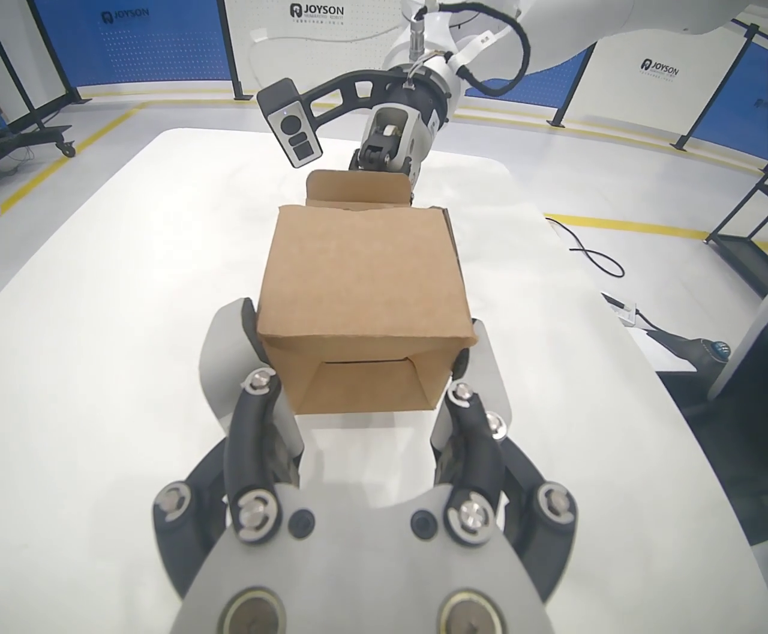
Please work out how wide the carton at pixel (364, 281) is.
Answer:
Just about 76 millimetres.
Quick one: depth of the carton at pixel (364, 281)?
Answer:
108 millimetres.
